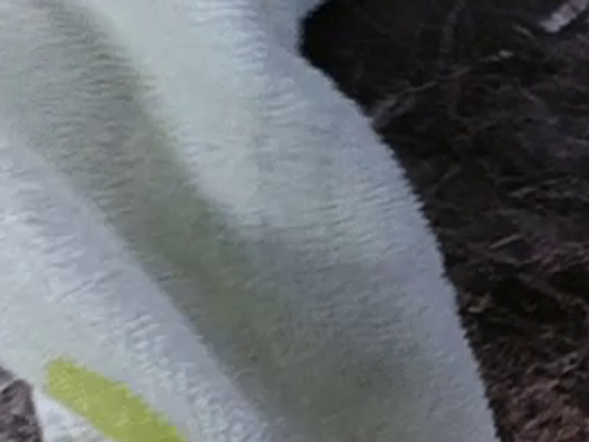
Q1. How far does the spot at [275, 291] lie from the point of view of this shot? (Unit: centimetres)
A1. 11.3 centimetres.

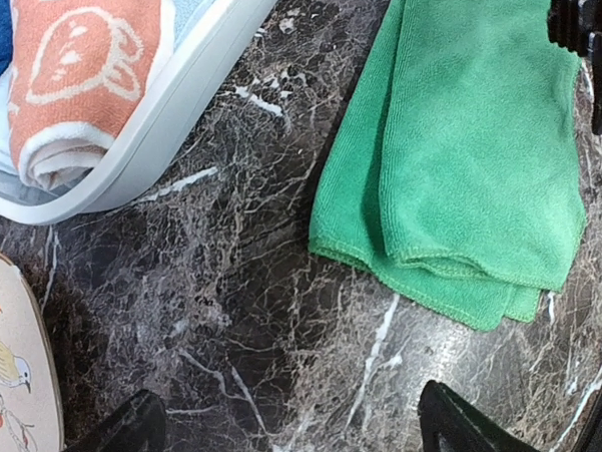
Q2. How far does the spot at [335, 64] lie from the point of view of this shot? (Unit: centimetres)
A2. 21.8 centimetres.

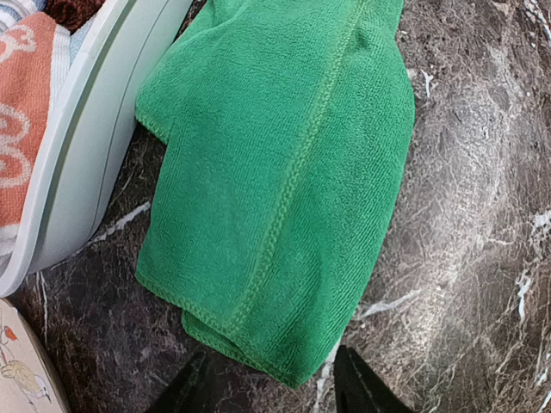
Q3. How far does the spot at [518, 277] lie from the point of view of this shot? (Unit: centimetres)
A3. 12.5 centimetres.

